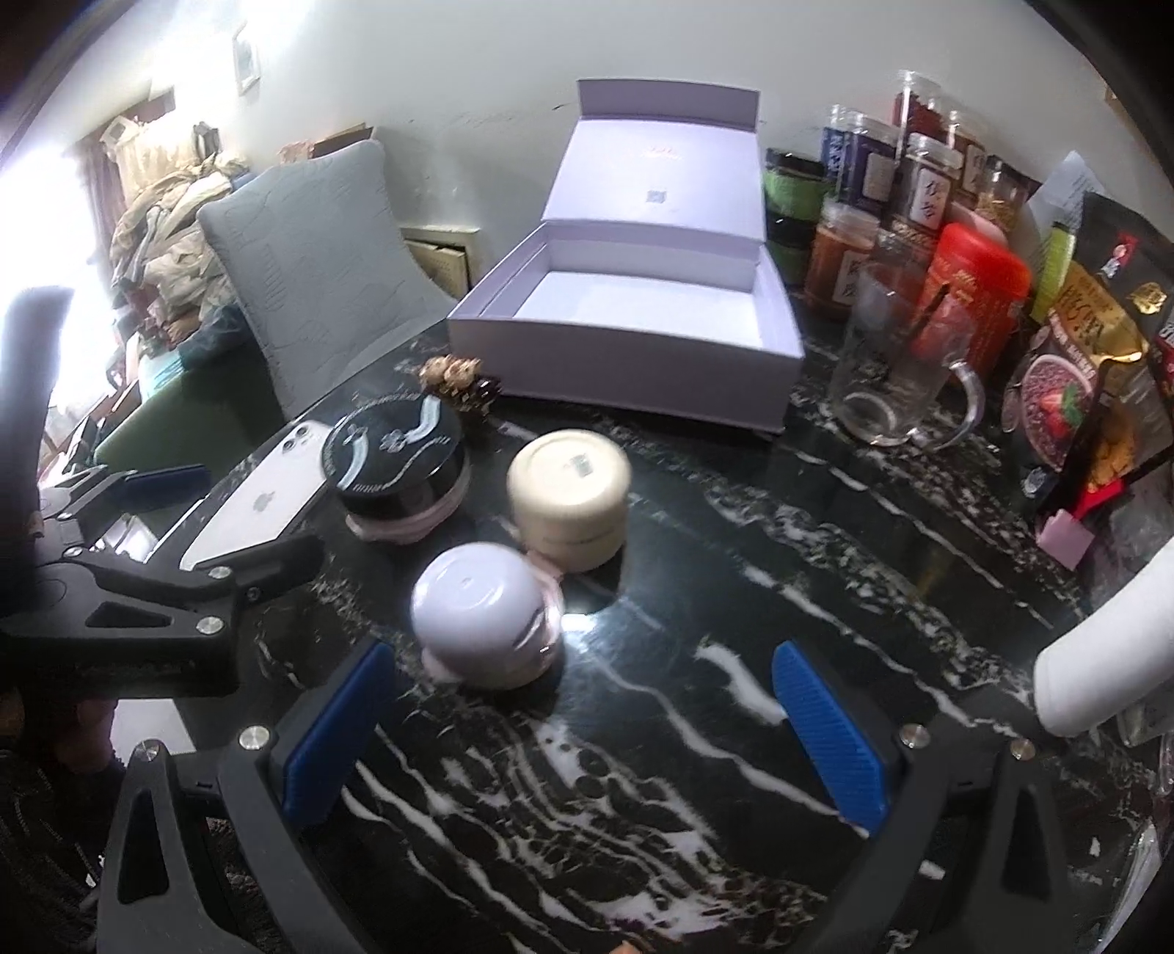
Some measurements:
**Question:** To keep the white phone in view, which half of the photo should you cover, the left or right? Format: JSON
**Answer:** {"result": "right"}

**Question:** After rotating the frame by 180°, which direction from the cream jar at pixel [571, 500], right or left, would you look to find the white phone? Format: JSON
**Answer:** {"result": "right"}

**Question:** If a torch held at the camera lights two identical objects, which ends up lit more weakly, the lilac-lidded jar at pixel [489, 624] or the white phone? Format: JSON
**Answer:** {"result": "the white phone"}

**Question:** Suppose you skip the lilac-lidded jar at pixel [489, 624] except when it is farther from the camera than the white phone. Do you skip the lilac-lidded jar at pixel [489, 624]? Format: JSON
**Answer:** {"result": "yes"}

